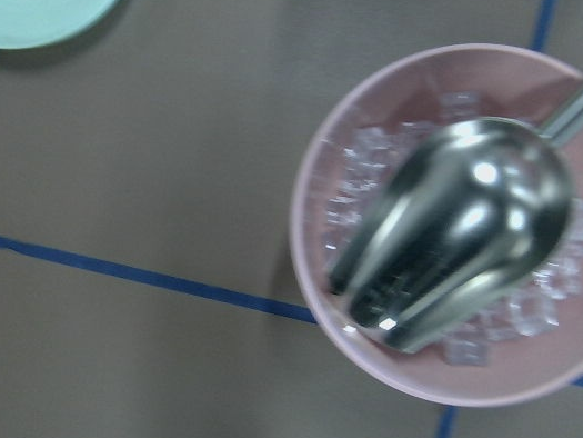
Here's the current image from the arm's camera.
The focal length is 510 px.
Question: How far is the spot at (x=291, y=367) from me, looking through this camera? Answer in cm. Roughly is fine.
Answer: roughly 38 centimeters

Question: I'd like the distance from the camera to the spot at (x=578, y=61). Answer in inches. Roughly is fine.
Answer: roughly 15 inches

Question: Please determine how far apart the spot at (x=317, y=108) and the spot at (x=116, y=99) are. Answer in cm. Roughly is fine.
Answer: roughly 15 centimeters

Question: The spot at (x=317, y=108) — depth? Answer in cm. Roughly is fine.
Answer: roughly 39 centimeters

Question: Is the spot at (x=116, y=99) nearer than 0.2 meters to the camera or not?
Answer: no

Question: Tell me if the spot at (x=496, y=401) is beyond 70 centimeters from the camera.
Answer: no

